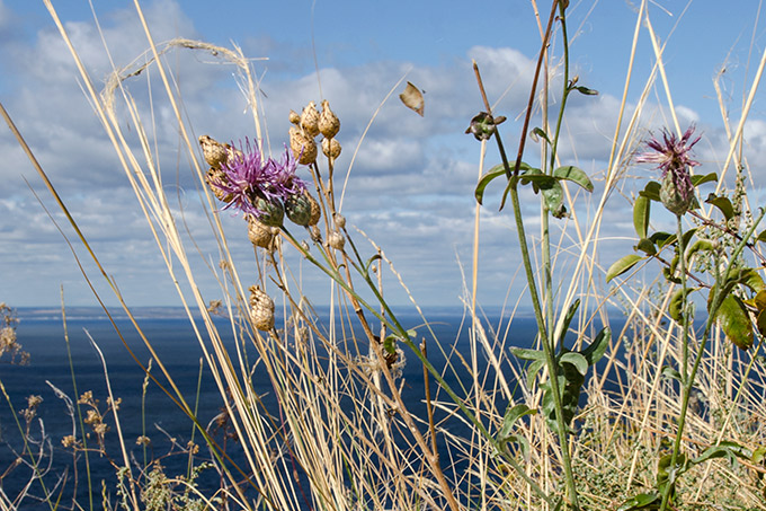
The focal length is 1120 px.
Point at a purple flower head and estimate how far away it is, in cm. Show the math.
Position in the image: (257, 179)
Edges: (212, 179), (302, 179)
Size in pixels = 302 - 212 = 90 px
Physical size ≈ 5.1 cm
Depth = focal length * physical size / size in pixels = 1120 * 5.1 / 90 = 63.5 cm
